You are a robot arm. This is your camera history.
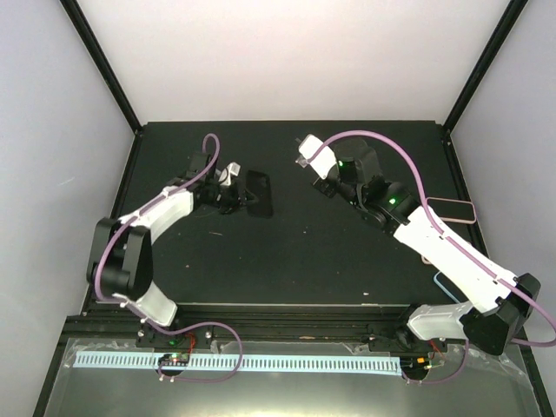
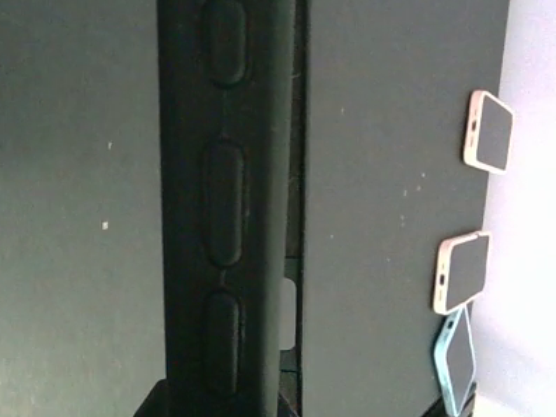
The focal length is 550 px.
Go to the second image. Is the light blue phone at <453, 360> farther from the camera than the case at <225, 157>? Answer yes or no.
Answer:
yes
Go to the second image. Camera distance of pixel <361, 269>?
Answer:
42.4 cm
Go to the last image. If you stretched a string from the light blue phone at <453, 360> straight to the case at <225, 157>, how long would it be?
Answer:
63.5 cm
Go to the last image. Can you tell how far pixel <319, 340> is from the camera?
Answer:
38.6 cm
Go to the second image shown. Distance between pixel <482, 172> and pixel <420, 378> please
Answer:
24.5 cm
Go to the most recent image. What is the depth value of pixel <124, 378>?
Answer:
23.5 cm
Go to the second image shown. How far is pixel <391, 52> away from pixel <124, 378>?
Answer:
29.8 cm
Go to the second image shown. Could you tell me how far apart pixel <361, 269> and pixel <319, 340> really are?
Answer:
6.8 cm
